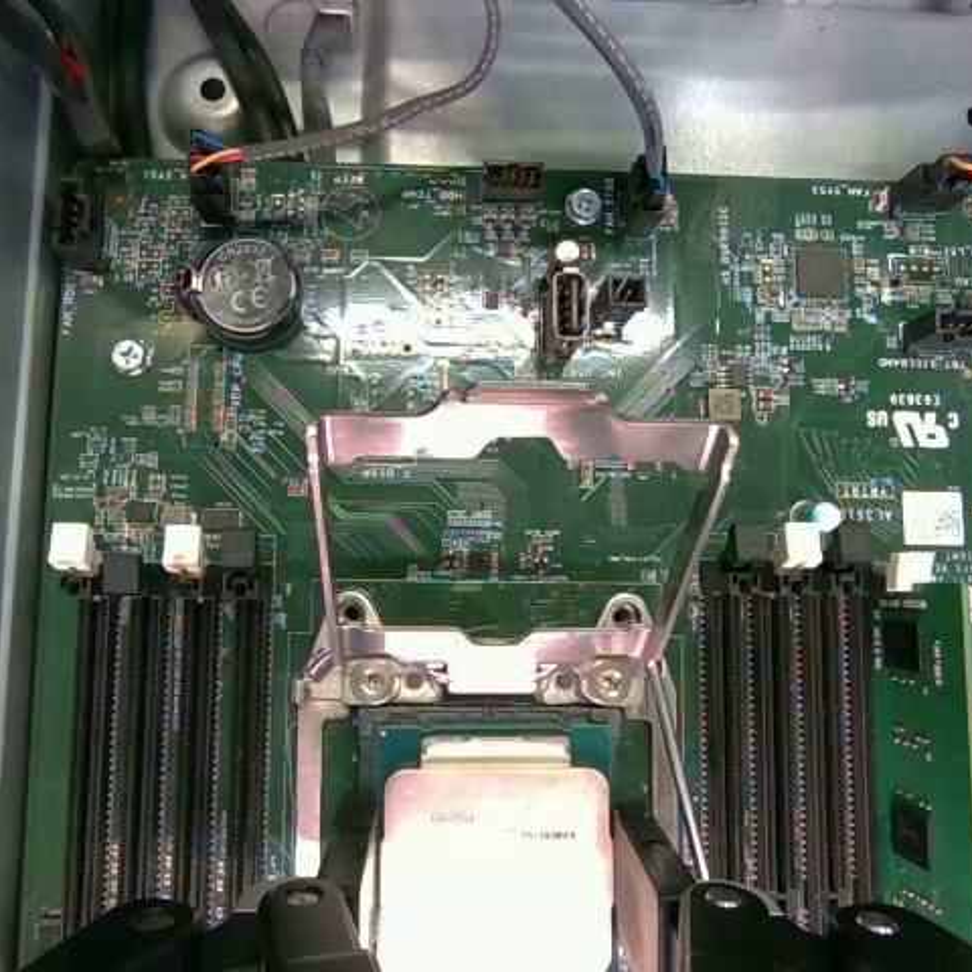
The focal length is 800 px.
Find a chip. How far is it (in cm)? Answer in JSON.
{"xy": [821, 268], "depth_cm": 17.4}
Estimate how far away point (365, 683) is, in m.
0.155
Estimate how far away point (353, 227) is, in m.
0.171
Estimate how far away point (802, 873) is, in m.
0.157
